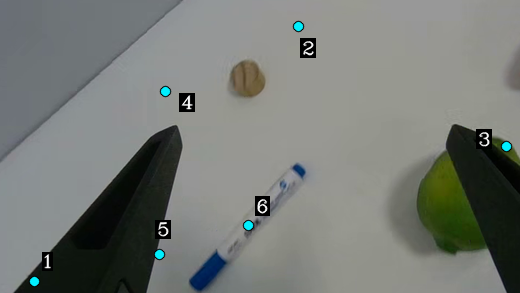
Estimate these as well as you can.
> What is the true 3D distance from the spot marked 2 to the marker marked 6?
8.5 in
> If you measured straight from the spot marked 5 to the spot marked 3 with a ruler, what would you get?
12.3 in
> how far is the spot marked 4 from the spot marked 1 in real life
14.5 in
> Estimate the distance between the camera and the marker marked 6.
12.4 in
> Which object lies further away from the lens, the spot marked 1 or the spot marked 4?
the spot marked 4
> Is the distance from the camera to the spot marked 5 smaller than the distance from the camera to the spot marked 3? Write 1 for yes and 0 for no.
0
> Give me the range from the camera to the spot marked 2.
15.0 in
